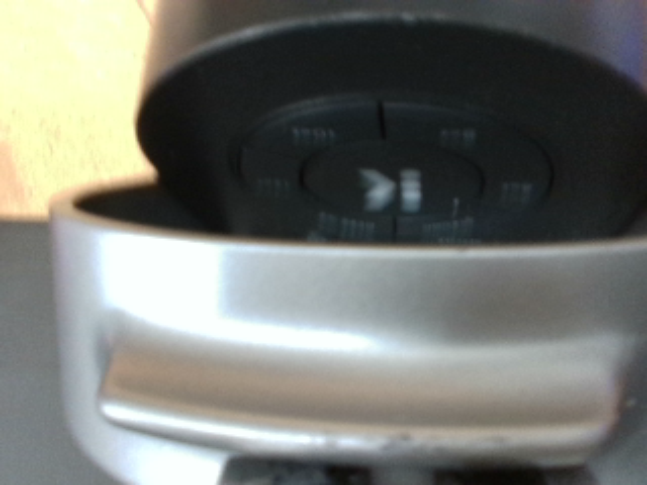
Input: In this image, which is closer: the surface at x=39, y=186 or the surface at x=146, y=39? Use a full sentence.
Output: Of the surface at x=39, y=186 and the surface at x=146, y=39, the camera is closer to the surface at x=146, y=39.
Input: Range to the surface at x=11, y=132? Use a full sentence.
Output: By my estimate, the surface at x=11, y=132 is 57.3 centimetres from the camera.
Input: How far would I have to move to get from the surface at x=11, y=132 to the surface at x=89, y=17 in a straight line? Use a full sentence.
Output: The surface at x=11, y=132 and the surface at x=89, y=17 sit about 15.7 centimetres from each other.
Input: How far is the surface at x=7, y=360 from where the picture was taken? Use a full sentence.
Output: The camera is separated from the surface at x=7, y=360 by 49.9 centimetres.
